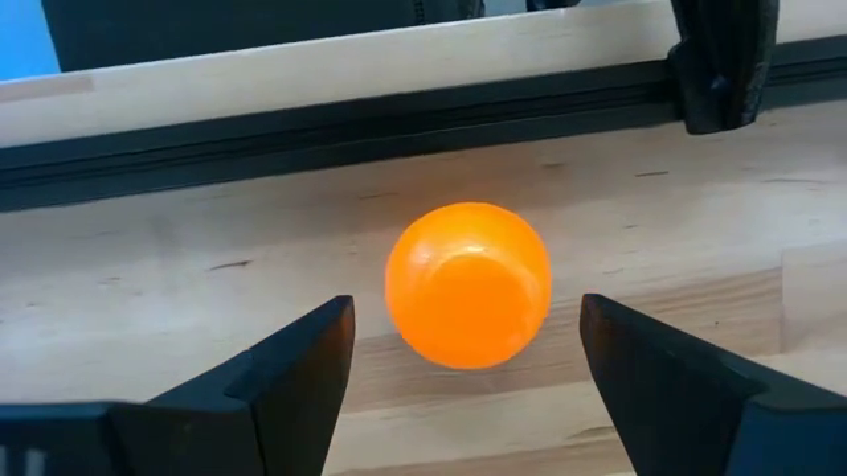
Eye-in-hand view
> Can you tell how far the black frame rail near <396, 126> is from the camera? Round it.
0.14 metres
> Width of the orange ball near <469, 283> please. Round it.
0.05 metres
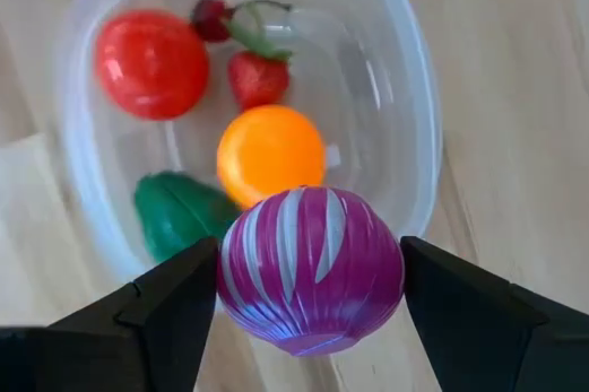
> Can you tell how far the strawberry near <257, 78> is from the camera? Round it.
0.19 metres
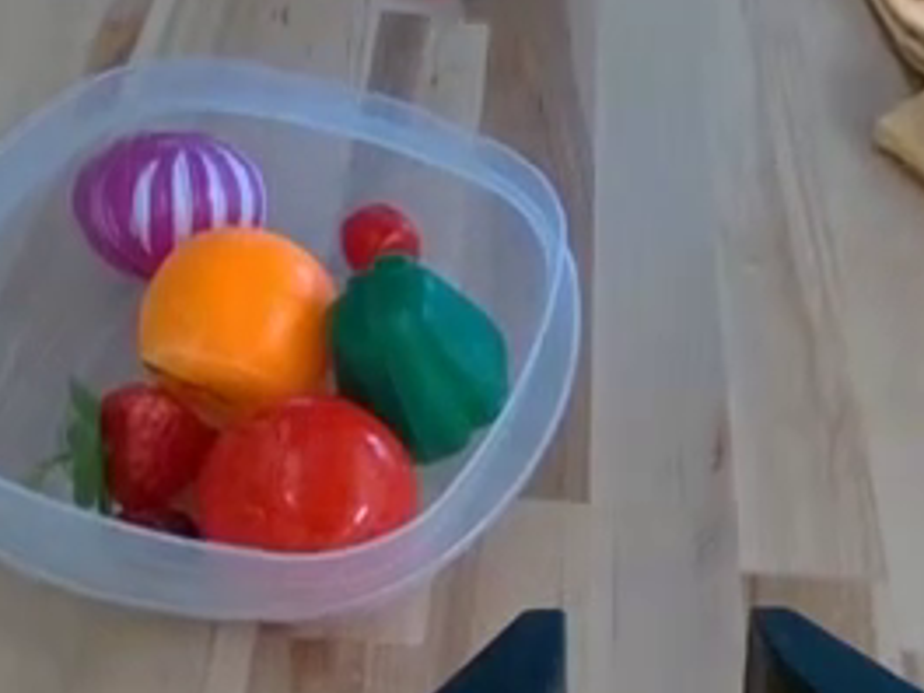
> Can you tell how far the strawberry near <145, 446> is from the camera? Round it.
0.29 metres
